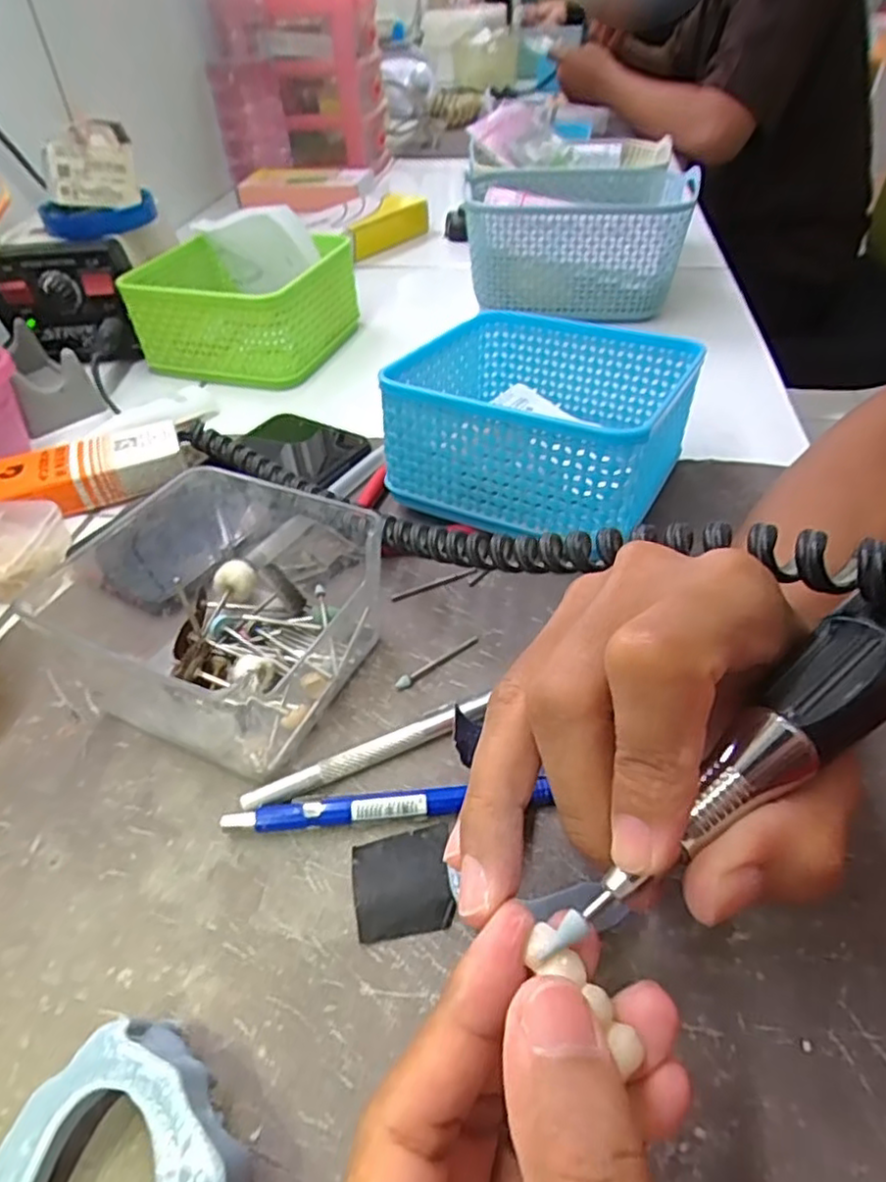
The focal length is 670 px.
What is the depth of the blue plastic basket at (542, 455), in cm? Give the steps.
Edges: (381, 413), (690, 413)
Actual span ≈ 16.0 cm
Span in the image = 690 - 381 = 309 px
Depth = focal length × actual span / span in the image = 670 × 16.0 / 309 = 34.7 cm
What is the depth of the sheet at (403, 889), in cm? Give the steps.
Edges: (448, 820), (361, 943)
Actual span ≈ 4.8 cm
Span in the image = √((448 - 361)² + (943 - 820)²) = 151 px
Depth = focal length × actual span / span in the image = 670 × 4.8 / 151 = 21.3 cm
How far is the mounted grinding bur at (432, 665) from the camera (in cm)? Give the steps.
Edges: (395, 689), (476, 636)
Actual span ≈ 4.0 cm
Span in the image = √((476 - 395)² + (689 - 636)²) = 97 px
Depth = focal length × actual span / span in the image = 670 × 4.0 / 97 = 27.6 cm
